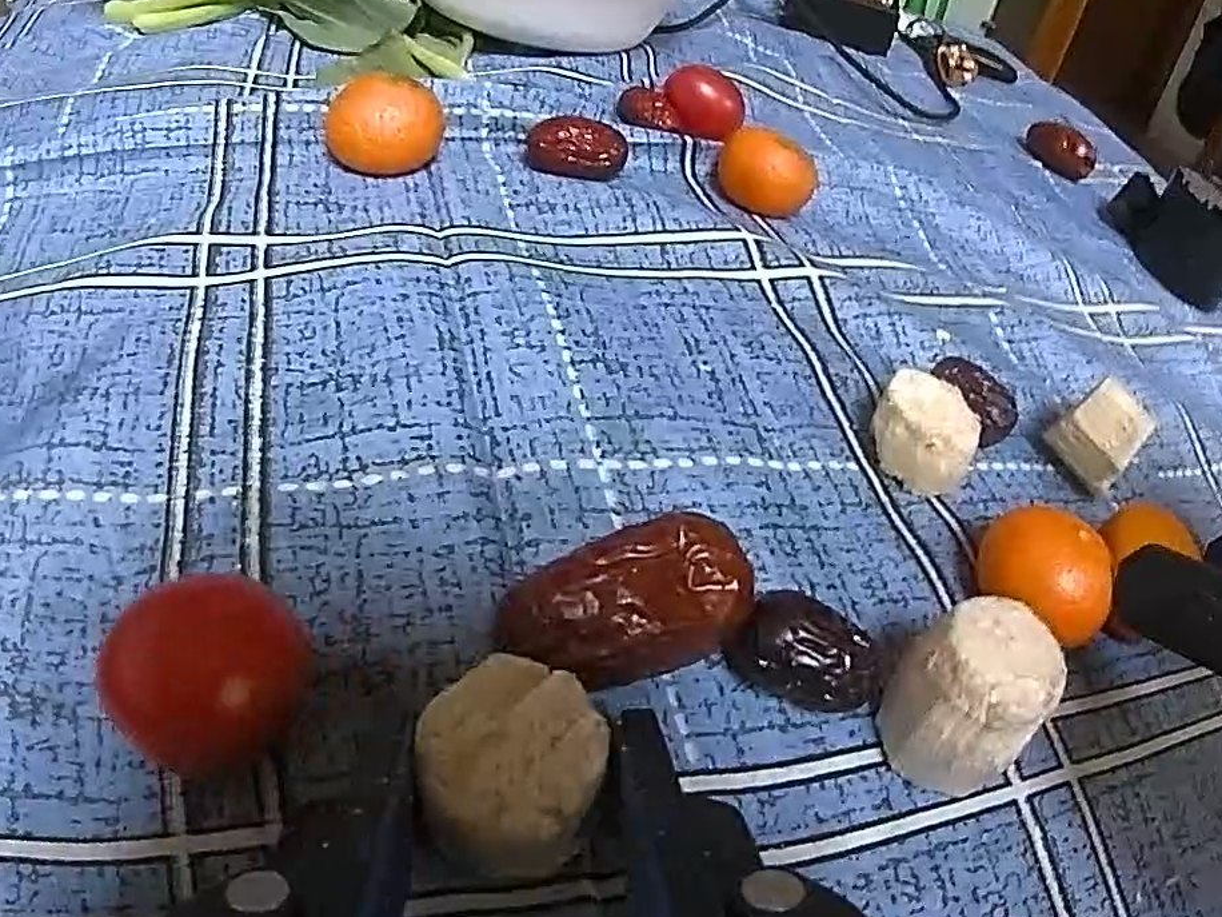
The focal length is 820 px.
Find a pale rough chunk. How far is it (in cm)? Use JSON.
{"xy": [516, 744], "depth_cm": 10.9}
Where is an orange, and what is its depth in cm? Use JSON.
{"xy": [1042, 557], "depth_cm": 14.3}
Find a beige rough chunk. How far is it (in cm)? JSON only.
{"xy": [975, 684], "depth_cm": 11.6}
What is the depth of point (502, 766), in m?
0.107
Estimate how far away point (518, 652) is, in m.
0.129
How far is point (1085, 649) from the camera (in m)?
0.158
